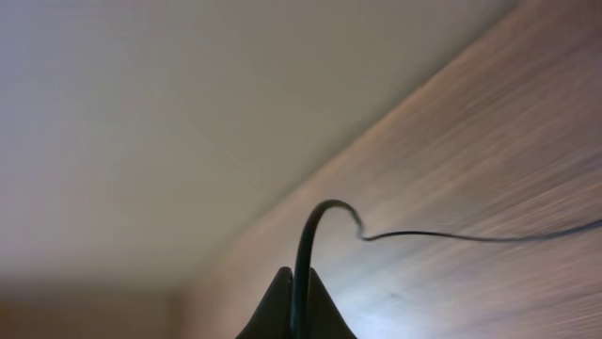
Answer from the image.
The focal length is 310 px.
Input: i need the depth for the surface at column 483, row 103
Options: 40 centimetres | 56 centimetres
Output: 40 centimetres
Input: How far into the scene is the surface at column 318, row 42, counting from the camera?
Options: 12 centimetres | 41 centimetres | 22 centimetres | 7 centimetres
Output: 41 centimetres
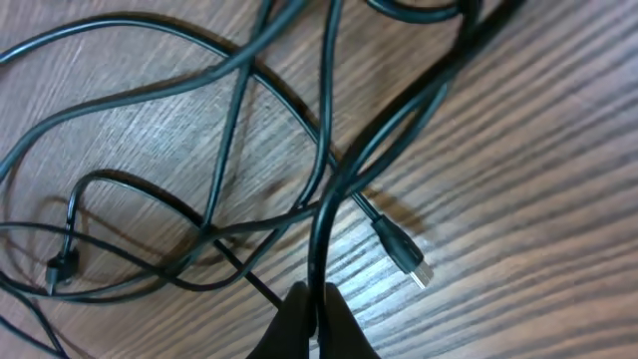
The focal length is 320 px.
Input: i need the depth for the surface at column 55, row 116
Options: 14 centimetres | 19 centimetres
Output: 14 centimetres
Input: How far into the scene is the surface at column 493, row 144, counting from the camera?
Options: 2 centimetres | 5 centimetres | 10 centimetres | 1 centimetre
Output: 10 centimetres
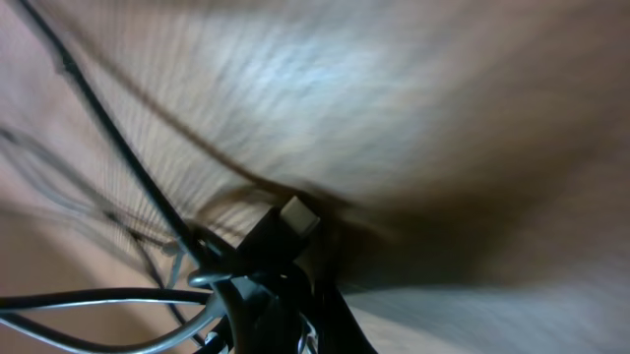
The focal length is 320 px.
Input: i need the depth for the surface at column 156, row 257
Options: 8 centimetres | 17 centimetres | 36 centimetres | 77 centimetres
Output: 17 centimetres
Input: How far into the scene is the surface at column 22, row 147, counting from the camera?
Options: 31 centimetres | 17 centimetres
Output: 17 centimetres
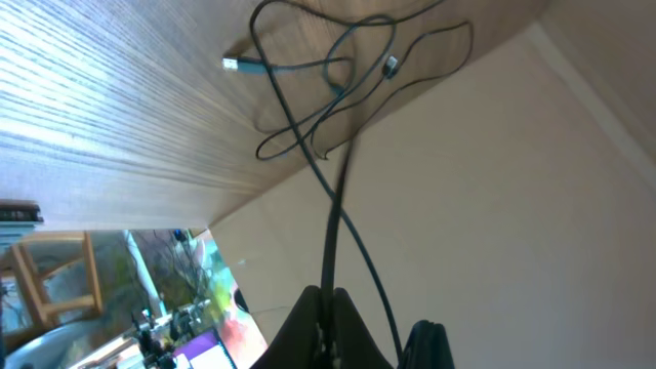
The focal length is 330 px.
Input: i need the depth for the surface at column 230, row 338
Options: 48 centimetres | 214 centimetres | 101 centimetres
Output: 214 centimetres
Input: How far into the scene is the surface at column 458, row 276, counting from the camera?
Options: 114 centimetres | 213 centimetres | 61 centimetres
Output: 61 centimetres
